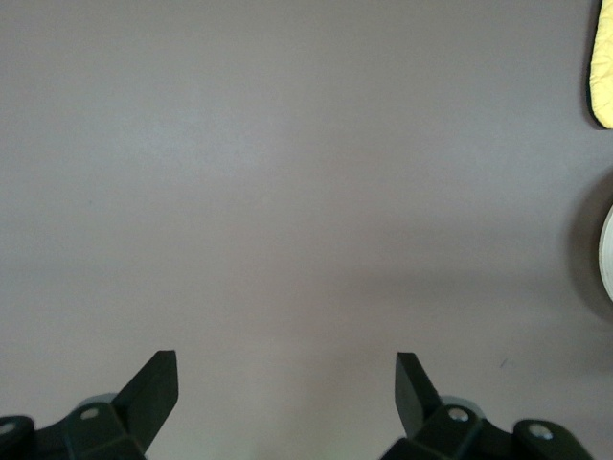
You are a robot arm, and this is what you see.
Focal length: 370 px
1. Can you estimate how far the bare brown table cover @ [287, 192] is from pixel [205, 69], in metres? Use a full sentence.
A string stretched from pixel [205, 69] to the bare brown table cover @ [287, 192] would measure 0.23 m.
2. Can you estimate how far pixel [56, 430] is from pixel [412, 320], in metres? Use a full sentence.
A string stretched from pixel [412, 320] to pixel [56, 430] would measure 0.59 m.
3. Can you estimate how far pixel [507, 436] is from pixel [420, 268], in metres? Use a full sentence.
A string stretched from pixel [420, 268] to pixel [507, 436] would measure 0.53 m.
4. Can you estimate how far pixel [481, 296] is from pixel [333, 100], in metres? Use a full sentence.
A string stretched from pixel [333, 100] to pixel [481, 296] would measure 0.41 m.
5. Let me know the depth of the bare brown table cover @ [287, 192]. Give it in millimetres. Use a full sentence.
Along the camera's viewing axis, the bare brown table cover @ [287, 192] is 604 mm out.
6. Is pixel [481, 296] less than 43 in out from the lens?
Yes.
